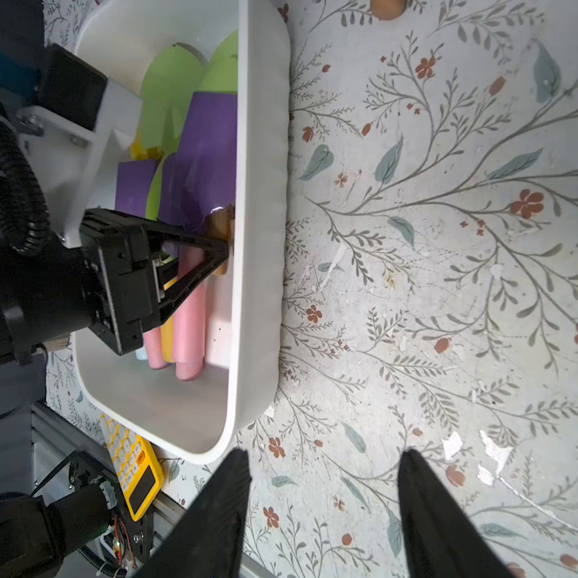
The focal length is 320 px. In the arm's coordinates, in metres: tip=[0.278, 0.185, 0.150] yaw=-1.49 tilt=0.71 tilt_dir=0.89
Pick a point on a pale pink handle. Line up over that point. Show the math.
Pale pink handle: at (188, 352)
Going straight down, the gripper lands at: (439, 367)
Gap right in the picture ≈ -0.224 m
Gap up in the picture ≈ -0.010 m (measured parallel to the ground, though from here the point appears above the landing spot)
Picture right, in the arm's axes = (cos(yaw), sin(yaw)) = (cos(-1.49), sin(-1.49)) = (0.081, -0.997)
Picture up, in the arm's axes = (-sin(yaw), cos(yaw)) = (0.997, 0.081)
Move = gap right × picture right + gap up × picture up = -0.224 × (0.081, -0.997) + (-0.010) × (0.997, 0.081) = (-0.028, 0.223) m
Target = tip + move = (0.278, 0.185) + (-0.028, 0.223) = (0.250, 0.408) m
Length of the move = √((-0.028)² + 0.223²) = 0.225 m
Lined up already (within 0.02 m)? 0.225 ≥ 0.02, so no
